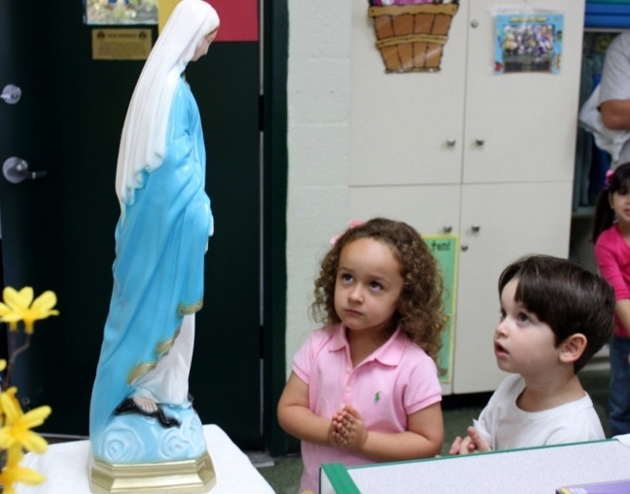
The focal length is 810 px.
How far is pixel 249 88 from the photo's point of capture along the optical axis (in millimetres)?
2564

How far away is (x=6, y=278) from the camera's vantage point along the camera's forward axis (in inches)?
104

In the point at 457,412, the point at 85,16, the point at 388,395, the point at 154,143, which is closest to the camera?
the point at 154,143

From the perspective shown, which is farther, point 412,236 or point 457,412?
point 457,412

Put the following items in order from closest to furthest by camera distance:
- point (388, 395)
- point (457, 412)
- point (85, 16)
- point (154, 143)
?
1. point (154, 143)
2. point (388, 395)
3. point (85, 16)
4. point (457, 412)

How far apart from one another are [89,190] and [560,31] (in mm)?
1757

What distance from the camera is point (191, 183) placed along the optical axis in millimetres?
1253

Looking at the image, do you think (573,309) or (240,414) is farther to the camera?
(240,414)

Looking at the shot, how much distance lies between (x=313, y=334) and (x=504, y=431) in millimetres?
423

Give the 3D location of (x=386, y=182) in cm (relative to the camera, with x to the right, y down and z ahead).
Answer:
(25, -23, 287)

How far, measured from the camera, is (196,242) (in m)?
1.27

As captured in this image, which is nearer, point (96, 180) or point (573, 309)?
point (573, 309)

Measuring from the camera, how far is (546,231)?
3086 millimetres

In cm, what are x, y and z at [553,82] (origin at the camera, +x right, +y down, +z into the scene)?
(88, -61, 299)

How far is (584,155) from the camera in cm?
325

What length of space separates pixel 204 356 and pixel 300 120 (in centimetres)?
84

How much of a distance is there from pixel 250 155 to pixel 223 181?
122mm

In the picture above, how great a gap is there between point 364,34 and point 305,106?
1.25ft

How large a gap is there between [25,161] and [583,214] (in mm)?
2154

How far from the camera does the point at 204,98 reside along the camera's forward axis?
2564 mm

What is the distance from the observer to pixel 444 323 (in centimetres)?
167

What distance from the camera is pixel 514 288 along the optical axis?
1386 millimetres

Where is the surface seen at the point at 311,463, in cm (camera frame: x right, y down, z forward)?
(-1, 42, 159)
